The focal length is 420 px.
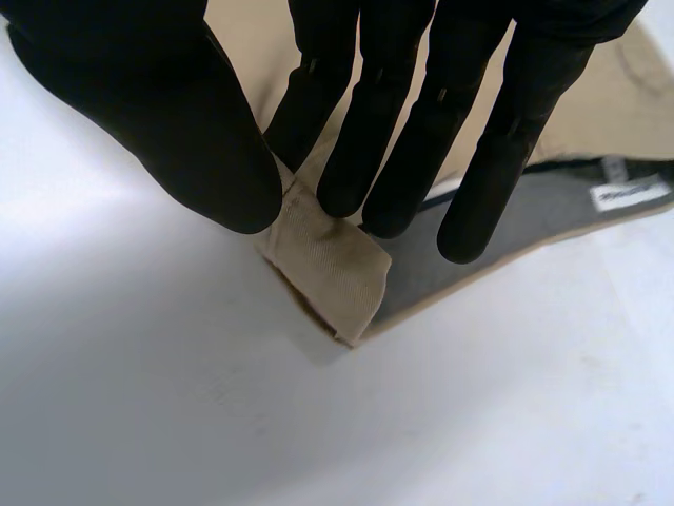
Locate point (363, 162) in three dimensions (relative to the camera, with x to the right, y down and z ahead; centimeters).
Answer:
(1.0, -2.8, 13.4)

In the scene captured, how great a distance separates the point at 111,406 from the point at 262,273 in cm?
8.1

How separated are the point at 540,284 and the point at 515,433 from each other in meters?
0.08

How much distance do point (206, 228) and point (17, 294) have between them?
0.08m

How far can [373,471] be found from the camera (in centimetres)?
17.3

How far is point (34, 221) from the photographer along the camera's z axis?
0.572ft

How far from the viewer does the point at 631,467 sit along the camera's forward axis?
0.702 ft

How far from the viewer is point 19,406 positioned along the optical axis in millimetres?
161

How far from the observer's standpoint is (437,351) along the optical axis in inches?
7.68

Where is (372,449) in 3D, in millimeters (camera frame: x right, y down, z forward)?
(16, 84, 174)

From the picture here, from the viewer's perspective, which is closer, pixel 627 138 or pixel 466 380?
pixel 466 380

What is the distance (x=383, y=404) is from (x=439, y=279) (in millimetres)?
67

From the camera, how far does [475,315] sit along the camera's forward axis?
209 millimetres

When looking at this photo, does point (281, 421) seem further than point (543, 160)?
No

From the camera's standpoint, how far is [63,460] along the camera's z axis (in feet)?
0.53

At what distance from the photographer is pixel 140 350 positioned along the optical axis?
17.2 centimetres

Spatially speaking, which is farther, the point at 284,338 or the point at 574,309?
the point at 574,309
